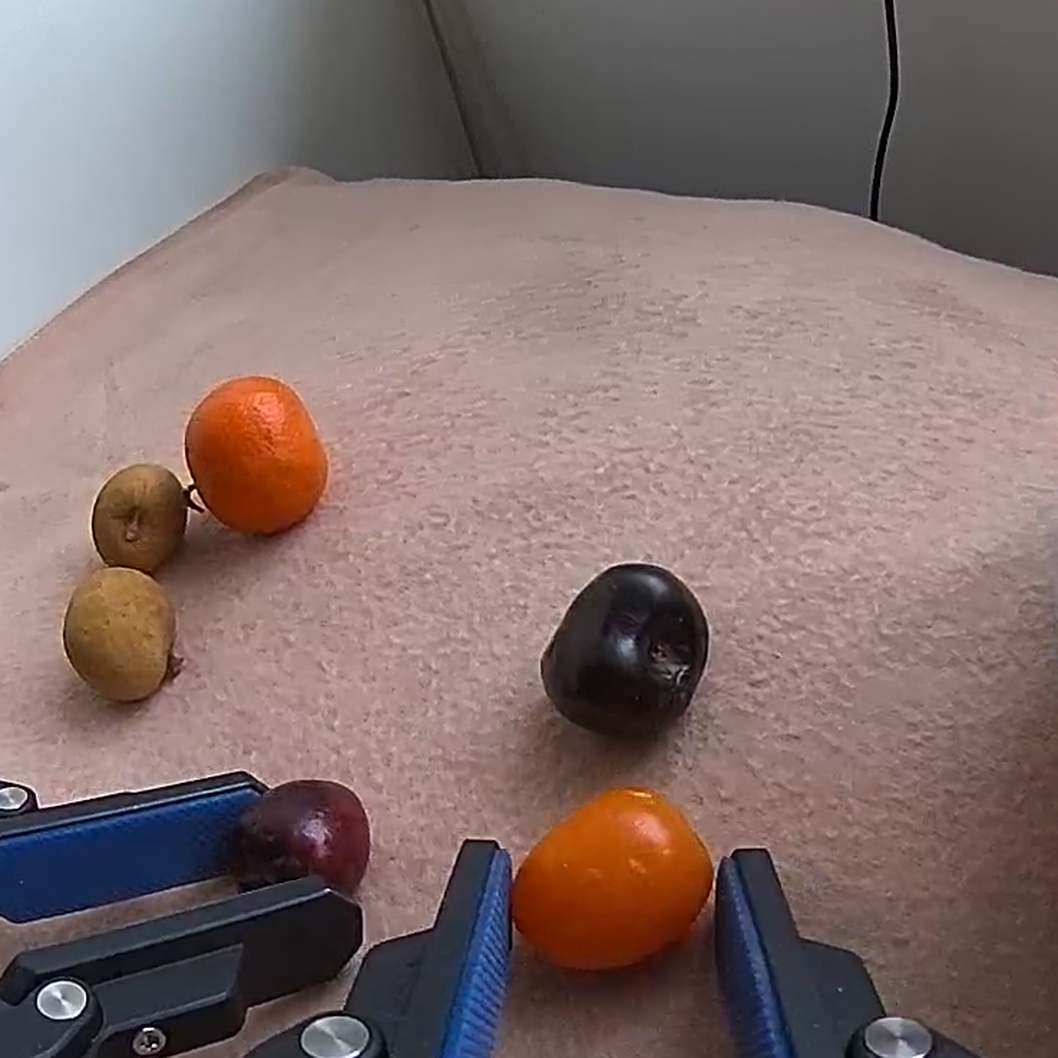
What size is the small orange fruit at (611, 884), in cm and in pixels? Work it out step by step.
Actual size ≈ 2.8 cm
Edge pixels: (526, 942), (694, 830)
Apparent size = √((694 − 526)² + (942 − 830)²) = 202 px
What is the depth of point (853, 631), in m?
0.148
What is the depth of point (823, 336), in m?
0.201
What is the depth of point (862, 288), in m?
0.210
